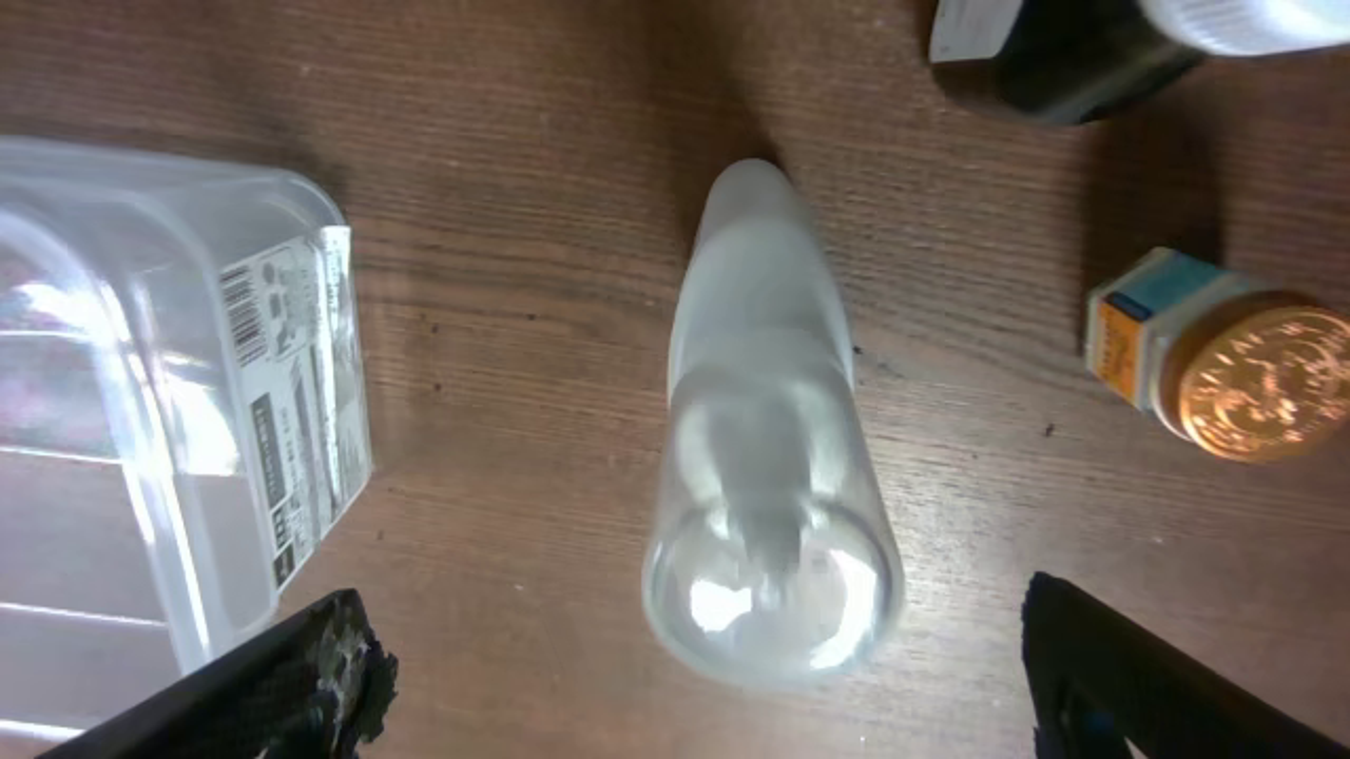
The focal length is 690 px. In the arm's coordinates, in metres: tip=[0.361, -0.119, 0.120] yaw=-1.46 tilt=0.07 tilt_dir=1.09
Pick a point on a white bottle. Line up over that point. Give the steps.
White bottle: pixel (770, 572)
Where the gripper would land: (694, 330)
Error right in the image ≈ 0.013 m
Error up in the image ≈ 0.015 m, ignoring height (the point only appears below the landing spot because of the viewpoint)
Image right, in the arm's axes = (cos(yaw), sin(yaw)) = (cos(-1.46), sin(-1.46)) = (0.111, -0.994)
Image up, in the arm's axes = (-sin(yaw), cos(yaw)) = (0.994, 0.111)
Move = error right * image right + error up * image up = 0.013 * (0.111, -0.994) + 0.015 * (0.994, 0.111) = (0.016, -0.011) m
Target = tip + move = (0.361, -0.119) + (0.016, -0.011) = (0.377, -0.130) m
Distance to move = sqrt(0.016^2 + (-0.011)^2) = 0.019 m
Lined up before moving (within 0.02 m)? 0.019 < 0.02, so yes
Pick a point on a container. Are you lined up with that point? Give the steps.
Container: pixel (1216, 348)
Where the gripper would land: (694, 330)
Error right in the image ≈ 0.120 m
Error up in the image ≈ 0.017 m, ignoring height (the point only appears below the landing spot because of the viewpoint)
Image right, in the arm's axes = (cos(yaw), sin(yaw)) = (cos(-1.46), sin(-1.46)) = (0.111, -0.994)
Image up, in the arm's axes = (-sin(yaw), cos(yaw)) = (0.994, 0.111)
Move = error right * image right + error up * image up = 0.120 * (0.111, -0.994) + 0.017 * (0.994, 0.111) = (0.030, -0.117) m
Target = tip + move = (0.361, -0.119) + (0.030, -0.117) = (0.391, -0.236) m
Distance to move = sqrt(0.030^2 + (-0.117)^2) = 0.121 m
Lined up (within 0.02 m)? 0.121 >= 0.02, so no
